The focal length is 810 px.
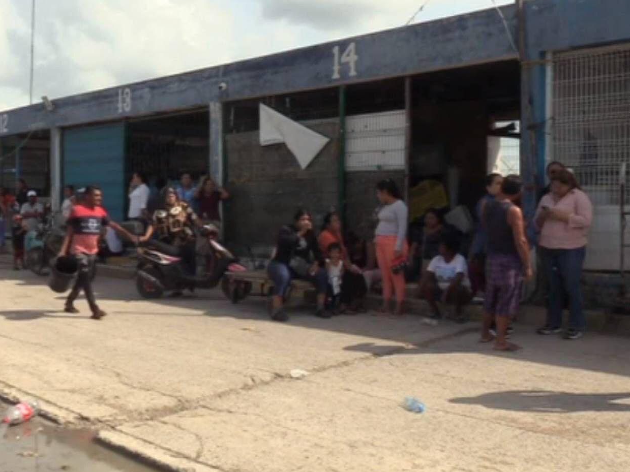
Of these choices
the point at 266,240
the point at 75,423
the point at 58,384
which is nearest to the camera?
the point at 75,423

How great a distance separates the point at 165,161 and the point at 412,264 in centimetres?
772

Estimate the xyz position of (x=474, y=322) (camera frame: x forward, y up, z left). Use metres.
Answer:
(9.64, -1.02, -1.87)

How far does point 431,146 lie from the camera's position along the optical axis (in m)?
14.8

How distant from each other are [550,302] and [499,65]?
3814mm

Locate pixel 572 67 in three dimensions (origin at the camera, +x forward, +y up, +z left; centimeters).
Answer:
(960, 196, -298)

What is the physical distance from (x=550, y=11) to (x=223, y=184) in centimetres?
662

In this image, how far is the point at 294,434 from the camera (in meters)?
5.40

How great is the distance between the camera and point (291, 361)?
758cm

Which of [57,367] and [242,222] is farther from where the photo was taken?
[242,222]

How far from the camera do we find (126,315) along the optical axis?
10.3 metres

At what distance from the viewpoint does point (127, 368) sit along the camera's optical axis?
23.9ft

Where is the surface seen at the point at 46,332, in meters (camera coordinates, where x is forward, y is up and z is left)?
(9.14, -1.11, 3.10)

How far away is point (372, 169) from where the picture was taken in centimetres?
1198

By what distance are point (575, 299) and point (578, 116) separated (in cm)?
227

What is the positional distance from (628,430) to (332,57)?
811 centimetres

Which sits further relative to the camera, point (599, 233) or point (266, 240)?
point (266, 240)

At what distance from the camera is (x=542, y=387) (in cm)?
659

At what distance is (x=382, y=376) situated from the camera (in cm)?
698

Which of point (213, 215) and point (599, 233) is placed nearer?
point (599, 233)

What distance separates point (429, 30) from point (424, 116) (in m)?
3.60

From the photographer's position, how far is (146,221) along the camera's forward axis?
13976 mm

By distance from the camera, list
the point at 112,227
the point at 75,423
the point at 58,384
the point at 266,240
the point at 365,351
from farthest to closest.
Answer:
the point at 266,240 > the point at 112,227 > the point at 365,351 > the point at 58,384 > the point at 75,423
